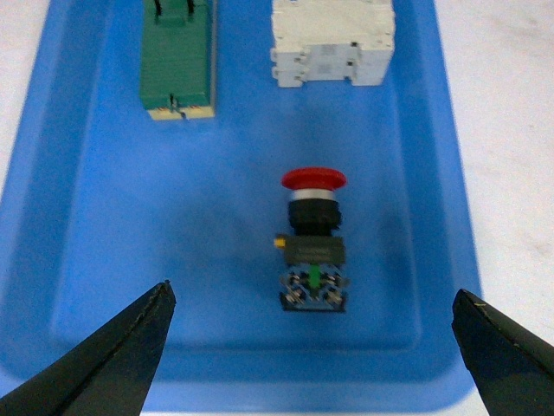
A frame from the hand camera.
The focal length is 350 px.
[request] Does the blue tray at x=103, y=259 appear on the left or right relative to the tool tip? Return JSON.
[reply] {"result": "left"}
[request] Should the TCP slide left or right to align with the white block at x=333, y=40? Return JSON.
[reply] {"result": "right"}
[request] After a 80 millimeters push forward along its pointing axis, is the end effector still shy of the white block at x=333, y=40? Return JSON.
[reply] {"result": true}
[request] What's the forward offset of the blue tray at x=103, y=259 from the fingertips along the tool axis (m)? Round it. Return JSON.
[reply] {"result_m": 0.09}
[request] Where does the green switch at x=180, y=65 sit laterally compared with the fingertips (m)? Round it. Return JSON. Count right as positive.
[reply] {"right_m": -0.07}
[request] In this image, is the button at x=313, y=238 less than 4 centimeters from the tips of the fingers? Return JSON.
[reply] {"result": false}
